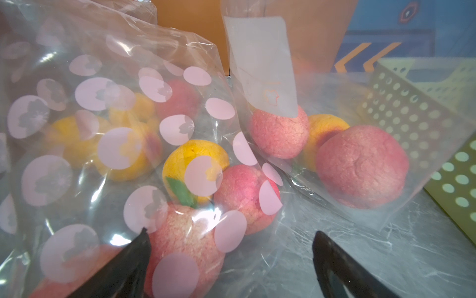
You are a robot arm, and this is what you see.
tcp to the yellow fruit at [195, 148] along the approach axis, how far
[A] 25 mm [B] 46 mm [C] 8 mm [D] 14 mm
Answer:
B
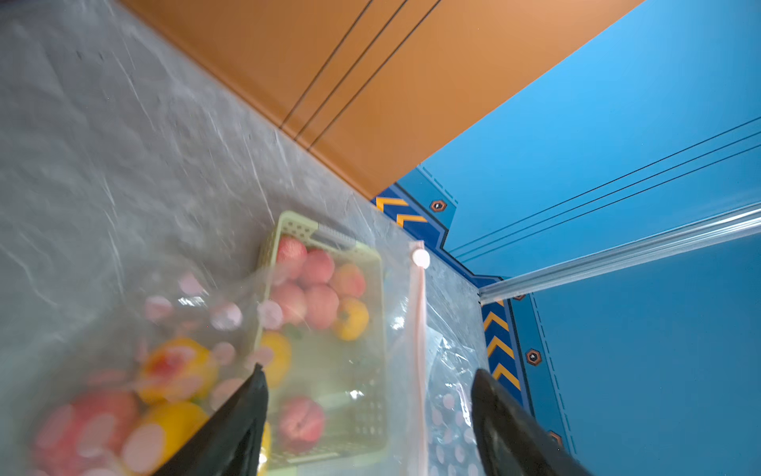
tcp to the red fruit at [302, 415] along the approach axis, how far
[A] 140 mm [B] 280 mm
Answer:
A
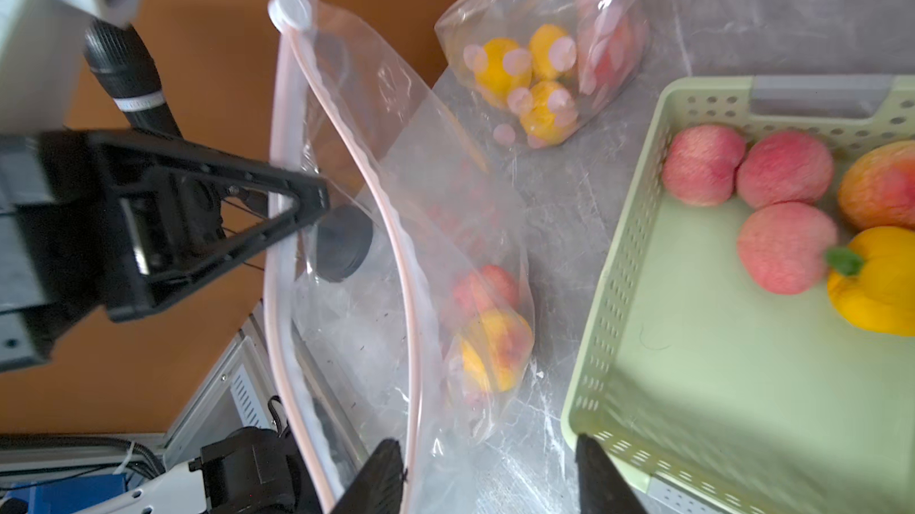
tcp to the yellow pepper at [899, 279] along the approach axis, how far
[A] 143 mm [B] 70 mm
Answer:
A
